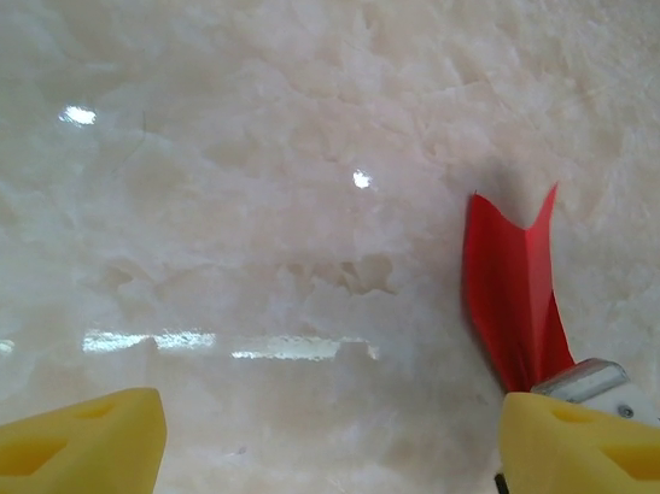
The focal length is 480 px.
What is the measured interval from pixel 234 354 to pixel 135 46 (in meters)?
0.17

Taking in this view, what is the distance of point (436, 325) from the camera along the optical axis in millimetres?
328

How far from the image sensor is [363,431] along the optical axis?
0.29 metres

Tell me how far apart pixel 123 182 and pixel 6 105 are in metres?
0.06

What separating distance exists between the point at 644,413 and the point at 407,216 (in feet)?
0.57

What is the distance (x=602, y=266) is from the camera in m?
0.44

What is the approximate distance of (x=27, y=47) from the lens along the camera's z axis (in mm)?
224

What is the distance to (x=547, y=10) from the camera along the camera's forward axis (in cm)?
45.4

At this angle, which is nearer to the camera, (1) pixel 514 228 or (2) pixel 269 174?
(2) pixel 269 174

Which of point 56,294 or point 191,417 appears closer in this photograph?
point 56,294

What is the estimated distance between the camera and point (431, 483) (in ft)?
1.01

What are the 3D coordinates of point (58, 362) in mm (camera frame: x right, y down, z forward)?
(-123, 52, 214)

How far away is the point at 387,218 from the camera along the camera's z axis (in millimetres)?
319

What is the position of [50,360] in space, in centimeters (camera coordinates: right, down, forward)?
(-12.6, 5.1, 21.3)

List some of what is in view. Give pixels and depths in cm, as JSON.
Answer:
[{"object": "plane", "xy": [512, 297], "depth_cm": 35.5}]

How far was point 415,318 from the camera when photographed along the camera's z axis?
1.048 ft

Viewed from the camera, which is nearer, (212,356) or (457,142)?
(212,356)
